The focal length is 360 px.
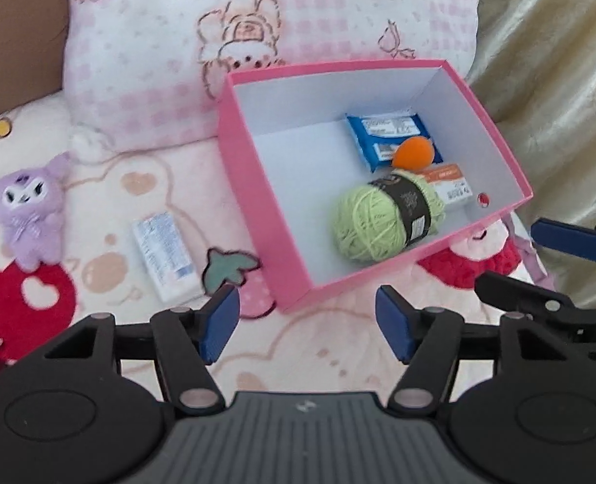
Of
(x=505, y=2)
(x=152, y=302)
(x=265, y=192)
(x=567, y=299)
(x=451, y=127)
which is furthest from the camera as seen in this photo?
(x=505, y=2)

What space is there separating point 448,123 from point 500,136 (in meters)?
0.085

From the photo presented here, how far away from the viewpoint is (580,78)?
48.5cm

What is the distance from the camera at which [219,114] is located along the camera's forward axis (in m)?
0.343

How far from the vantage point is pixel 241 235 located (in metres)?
0.363

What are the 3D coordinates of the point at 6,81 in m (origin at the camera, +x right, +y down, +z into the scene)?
(-0.331, -0.170, 0.282)

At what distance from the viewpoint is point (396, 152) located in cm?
39.6

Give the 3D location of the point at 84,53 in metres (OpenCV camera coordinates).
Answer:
(-0.214, -0.179, 0.280)

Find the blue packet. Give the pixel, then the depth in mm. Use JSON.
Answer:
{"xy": [386, 134], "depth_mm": 433}

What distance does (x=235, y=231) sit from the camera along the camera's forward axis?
363mm

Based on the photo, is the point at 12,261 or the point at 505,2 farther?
the point at 505,2

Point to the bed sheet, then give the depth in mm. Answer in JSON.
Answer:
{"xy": [114, 180], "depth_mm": 344}

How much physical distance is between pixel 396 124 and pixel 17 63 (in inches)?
18.58

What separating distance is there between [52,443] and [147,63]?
34.5cm

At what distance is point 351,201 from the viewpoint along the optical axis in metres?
0.336

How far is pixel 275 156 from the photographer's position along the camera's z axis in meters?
0.405

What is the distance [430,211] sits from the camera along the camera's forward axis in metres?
0.354

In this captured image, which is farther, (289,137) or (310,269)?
(289,137)

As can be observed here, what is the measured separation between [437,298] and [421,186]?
0.130m
